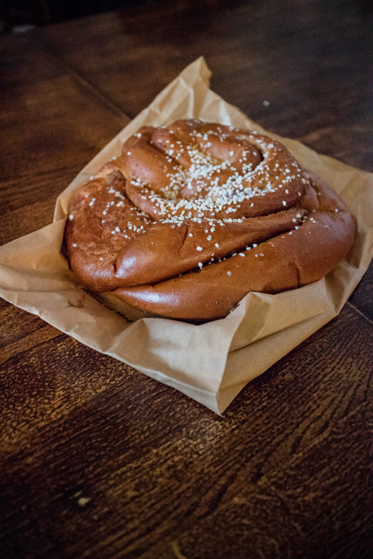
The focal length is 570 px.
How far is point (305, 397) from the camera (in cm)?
36.7
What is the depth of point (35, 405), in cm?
36.3
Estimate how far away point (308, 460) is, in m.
0.343
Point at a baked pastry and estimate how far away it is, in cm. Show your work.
Pixel: (203, 222)
Edge pixels: (65, 229), (351, 216)
Size in the image = √((351 - 65)² + (229 - 216)²) = 286 px
True size ≈ 21.0 cm
Distance from the camera = focal length × true size / size in the image = 570 × 21.0 / 286 = 41.9 cm
